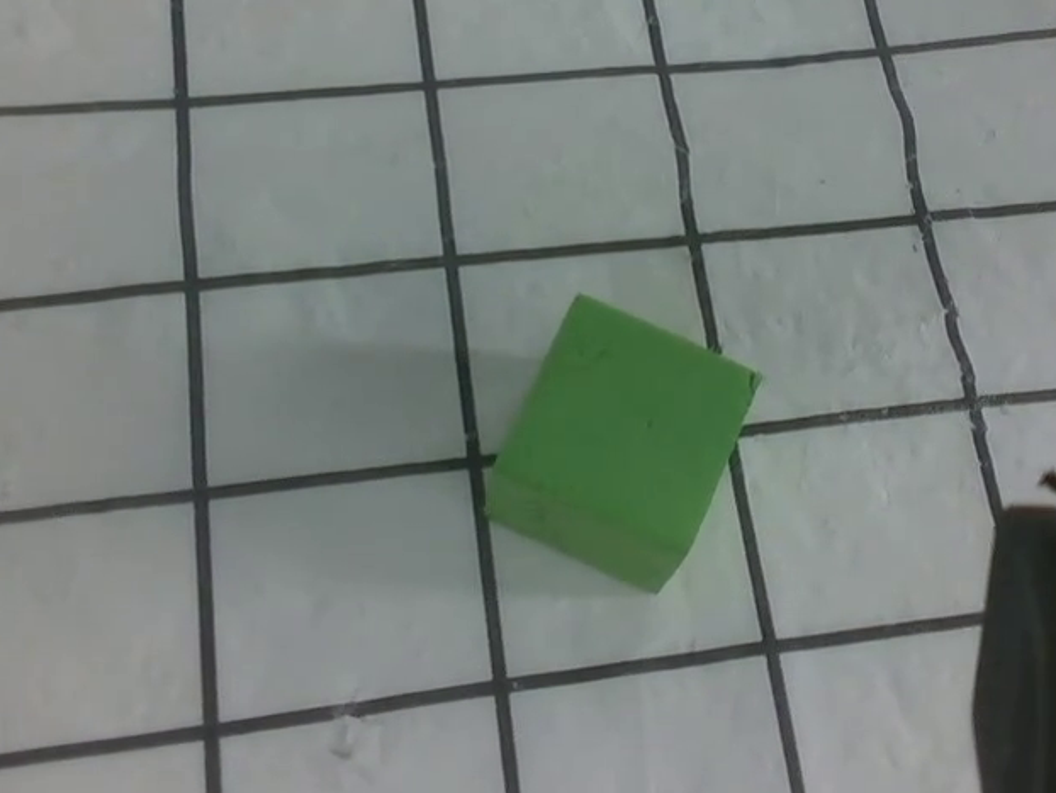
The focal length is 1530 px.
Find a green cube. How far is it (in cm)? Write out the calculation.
Location: (618, 445)
Endpoints: (570, 555), (671, 334)
Span in pixels = sqrt((671 - 570)**2 + (555 - 334)**2) = 243 px
Real span ~ 4.3 cm
Distance = focal length * real span / span in pixels = 1530 * 4.3 / 243 = 27.1 cm
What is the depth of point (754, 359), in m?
0.29
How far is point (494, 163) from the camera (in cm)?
30.6
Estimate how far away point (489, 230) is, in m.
0.30
